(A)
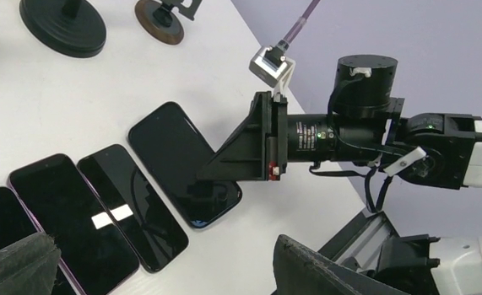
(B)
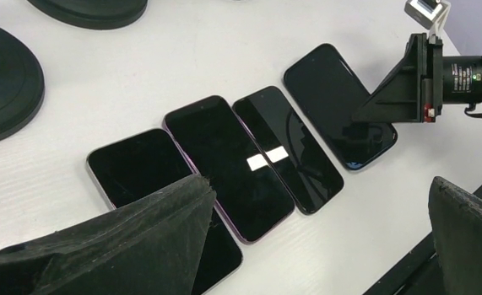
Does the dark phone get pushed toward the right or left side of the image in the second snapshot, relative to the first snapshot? right
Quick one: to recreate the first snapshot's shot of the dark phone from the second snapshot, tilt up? yes
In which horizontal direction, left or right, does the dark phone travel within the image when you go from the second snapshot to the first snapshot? left
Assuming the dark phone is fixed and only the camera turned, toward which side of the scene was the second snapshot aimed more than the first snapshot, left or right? left
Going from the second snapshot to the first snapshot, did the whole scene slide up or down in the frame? down
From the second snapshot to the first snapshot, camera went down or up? up
